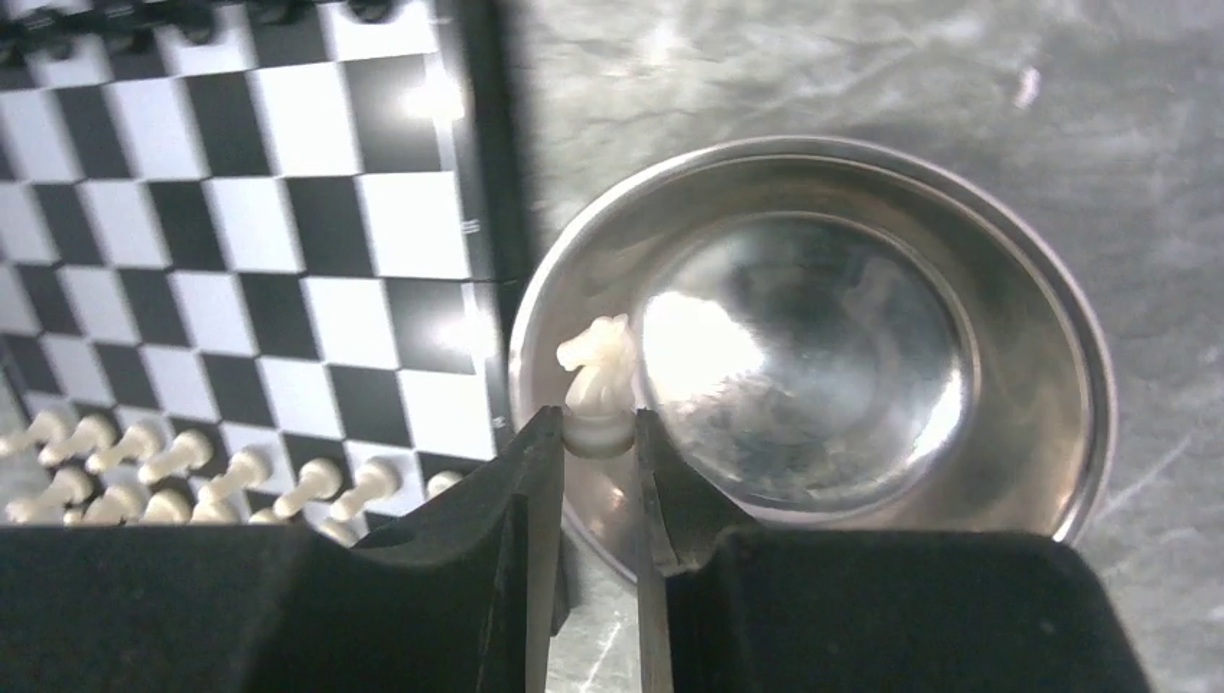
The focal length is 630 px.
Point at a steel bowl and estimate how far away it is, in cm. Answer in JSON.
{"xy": [878, 381], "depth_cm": 17.5}
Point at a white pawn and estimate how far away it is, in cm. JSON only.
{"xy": [321, 477], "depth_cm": 23.7}
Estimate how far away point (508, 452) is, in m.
0.112
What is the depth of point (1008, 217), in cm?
11.9
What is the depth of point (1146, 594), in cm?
17.7
